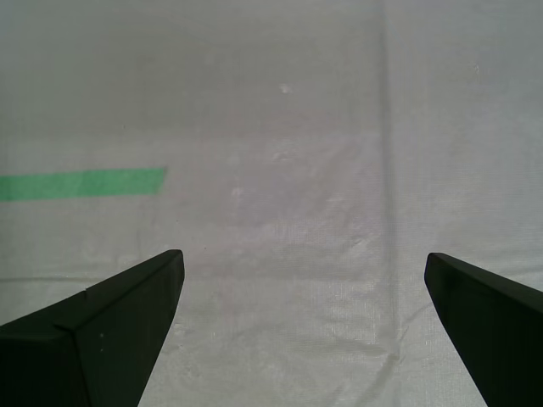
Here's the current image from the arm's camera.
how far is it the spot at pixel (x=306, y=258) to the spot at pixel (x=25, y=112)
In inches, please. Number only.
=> 9.1
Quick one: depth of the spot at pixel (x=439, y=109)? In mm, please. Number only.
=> 237
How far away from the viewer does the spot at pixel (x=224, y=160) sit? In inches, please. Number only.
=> 9.4
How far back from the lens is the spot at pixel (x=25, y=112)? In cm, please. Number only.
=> 23.8
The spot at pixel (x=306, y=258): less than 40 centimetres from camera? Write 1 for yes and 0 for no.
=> 1
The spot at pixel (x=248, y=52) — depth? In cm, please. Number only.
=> 23.6
